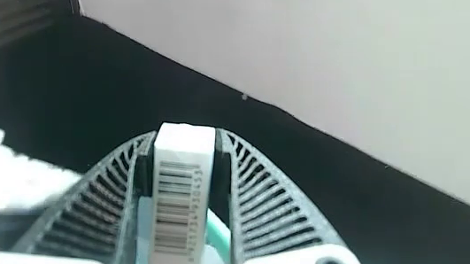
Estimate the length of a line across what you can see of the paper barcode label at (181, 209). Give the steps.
Actual size: about 1.6 cm
Opposite edges: (153, 208), (206, 211)
Size in the image = sqrt((206 - 153)^2 + (211 - 208)^2) = 53 px
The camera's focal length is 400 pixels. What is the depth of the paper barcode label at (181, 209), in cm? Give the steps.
Depth = focal length * actual size / size in the image = 400 * 1.6 / 53 = 12.1 cm
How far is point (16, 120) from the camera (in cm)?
49.0
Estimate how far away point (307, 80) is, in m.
0.433
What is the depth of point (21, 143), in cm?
46.0
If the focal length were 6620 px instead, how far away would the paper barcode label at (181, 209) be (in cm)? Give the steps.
Depth = focal length * actual size / size in the image = 6620 * 1.6 / 53 = 199.8 cm
